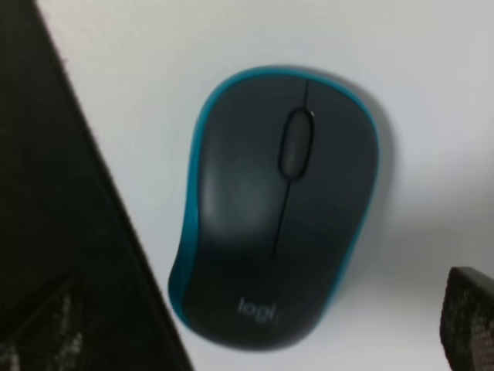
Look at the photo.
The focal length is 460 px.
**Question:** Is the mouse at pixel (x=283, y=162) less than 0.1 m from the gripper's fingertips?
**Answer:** Yes.

